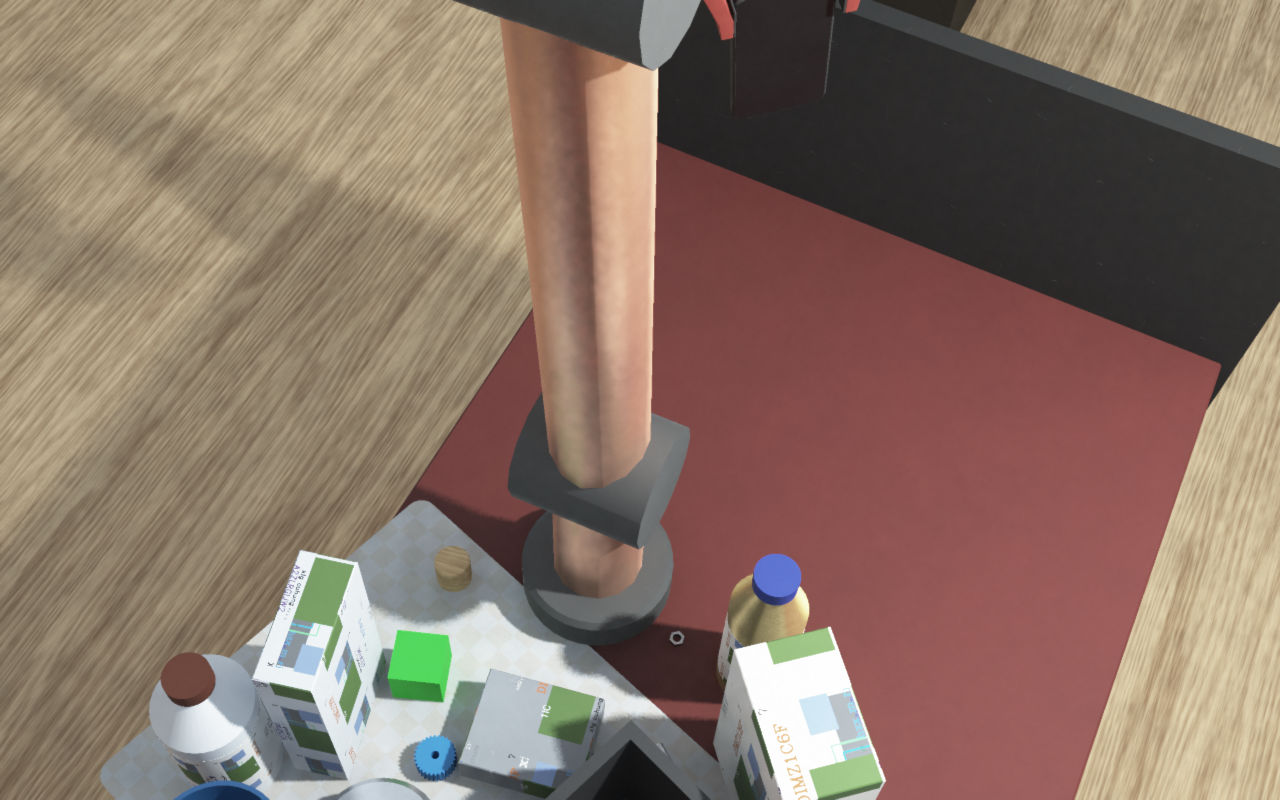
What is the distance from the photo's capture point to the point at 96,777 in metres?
1.858

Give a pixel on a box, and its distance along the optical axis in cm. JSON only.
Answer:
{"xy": [529, 734], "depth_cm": 101.2}

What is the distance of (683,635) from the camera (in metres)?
1.081

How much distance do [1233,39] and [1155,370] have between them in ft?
5.398

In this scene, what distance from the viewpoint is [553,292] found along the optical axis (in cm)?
73.2

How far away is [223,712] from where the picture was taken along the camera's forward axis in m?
0.917

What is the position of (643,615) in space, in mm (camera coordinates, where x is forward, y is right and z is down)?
(1058, 2, 153)

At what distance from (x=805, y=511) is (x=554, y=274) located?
0.483 m

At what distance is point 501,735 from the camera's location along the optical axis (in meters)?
1.011

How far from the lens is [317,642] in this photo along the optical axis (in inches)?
35.34

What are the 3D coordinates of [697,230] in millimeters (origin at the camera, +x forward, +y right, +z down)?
(1288, 50, -147)

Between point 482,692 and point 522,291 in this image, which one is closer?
point 482,692

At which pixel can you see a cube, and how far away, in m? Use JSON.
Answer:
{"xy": [420, 666], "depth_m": 1.028}

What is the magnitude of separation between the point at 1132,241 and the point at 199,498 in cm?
137.0

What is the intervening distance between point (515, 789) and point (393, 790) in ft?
0.280

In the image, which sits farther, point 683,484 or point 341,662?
point 683,484

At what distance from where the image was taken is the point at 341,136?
2.433 metres

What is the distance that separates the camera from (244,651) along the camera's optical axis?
3.502ft

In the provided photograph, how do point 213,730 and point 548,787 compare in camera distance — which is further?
point 548,787
